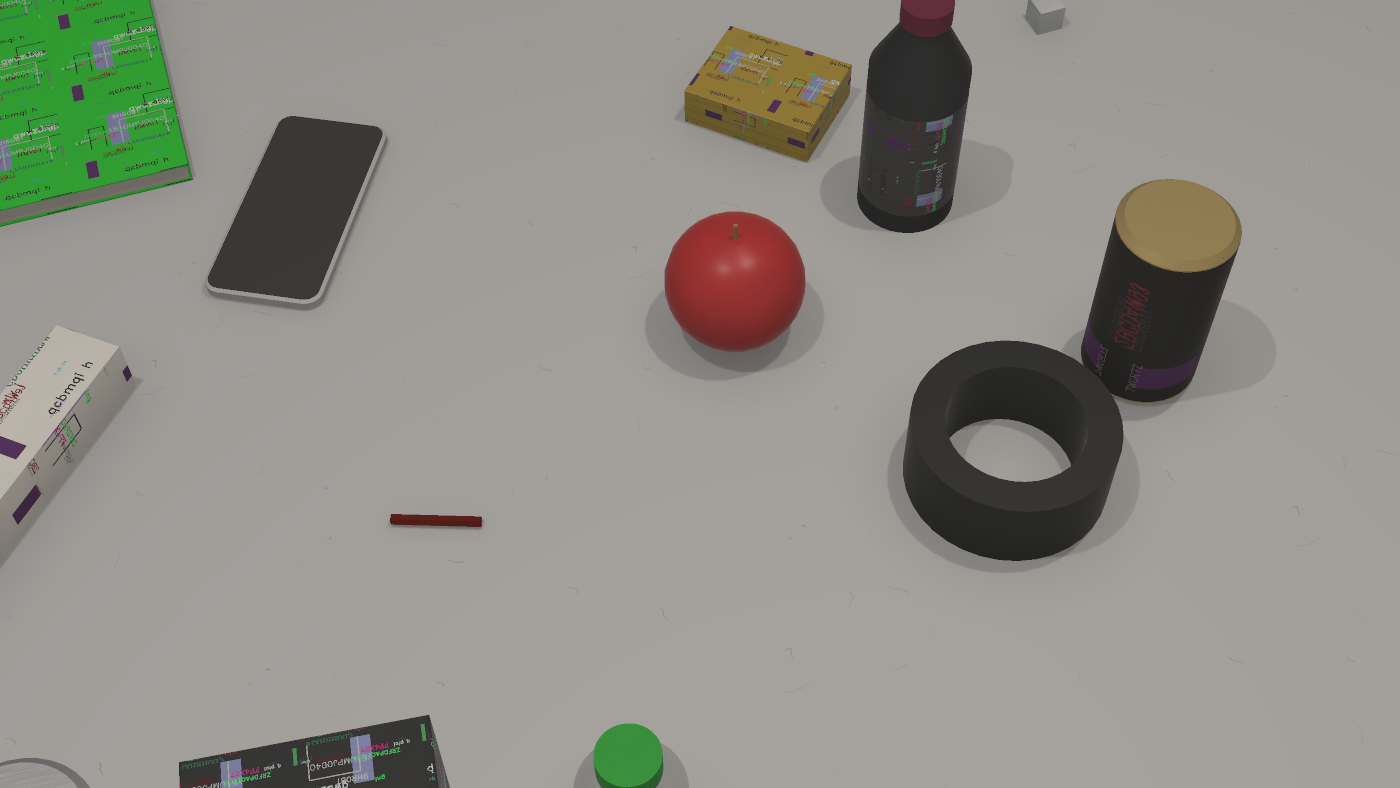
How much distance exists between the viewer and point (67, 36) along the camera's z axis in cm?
119.0

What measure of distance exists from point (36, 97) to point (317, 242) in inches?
9.21

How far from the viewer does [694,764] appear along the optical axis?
882 millimetres

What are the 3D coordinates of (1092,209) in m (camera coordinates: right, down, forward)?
(0.245, -0.115, 1.105)

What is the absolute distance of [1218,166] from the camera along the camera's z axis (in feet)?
3.697

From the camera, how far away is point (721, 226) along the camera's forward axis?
1.000m

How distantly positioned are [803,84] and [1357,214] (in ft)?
1.164

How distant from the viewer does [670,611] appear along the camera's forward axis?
935 mm

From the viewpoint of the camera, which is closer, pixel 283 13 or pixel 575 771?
pixel 575 771

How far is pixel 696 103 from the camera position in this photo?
113.7cm

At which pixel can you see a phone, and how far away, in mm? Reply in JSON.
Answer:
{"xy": [297, 213], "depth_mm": 1098}

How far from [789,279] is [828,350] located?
0.064 metres

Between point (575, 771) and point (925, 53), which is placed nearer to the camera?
point (575, 771)

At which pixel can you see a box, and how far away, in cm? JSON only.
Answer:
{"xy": [768, 93], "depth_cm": 113.0}

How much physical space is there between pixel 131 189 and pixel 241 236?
90mm

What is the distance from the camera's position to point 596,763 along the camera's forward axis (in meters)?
0.761

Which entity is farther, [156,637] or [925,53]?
[925,53]

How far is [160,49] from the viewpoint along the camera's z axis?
3.881ft

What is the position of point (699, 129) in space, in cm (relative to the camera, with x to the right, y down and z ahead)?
(0.0, -17.2, 115.1)
